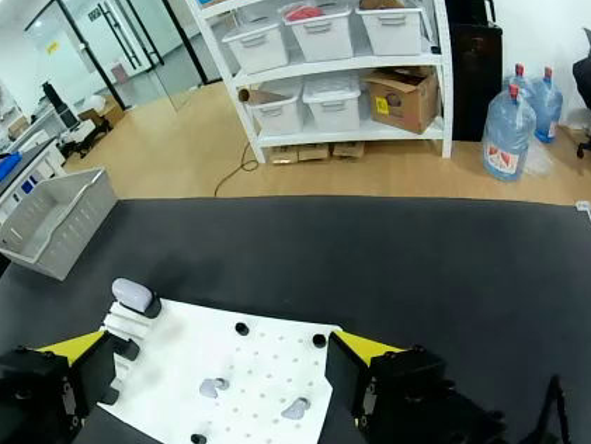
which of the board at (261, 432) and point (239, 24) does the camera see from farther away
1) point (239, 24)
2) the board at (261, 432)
1
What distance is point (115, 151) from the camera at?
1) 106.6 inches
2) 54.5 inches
1
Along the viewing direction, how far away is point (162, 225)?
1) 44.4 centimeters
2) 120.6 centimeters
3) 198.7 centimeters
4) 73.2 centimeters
1
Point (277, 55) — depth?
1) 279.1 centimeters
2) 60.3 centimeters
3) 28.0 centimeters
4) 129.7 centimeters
4
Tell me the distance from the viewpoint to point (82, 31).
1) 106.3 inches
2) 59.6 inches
1
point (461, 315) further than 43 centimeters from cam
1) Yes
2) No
2
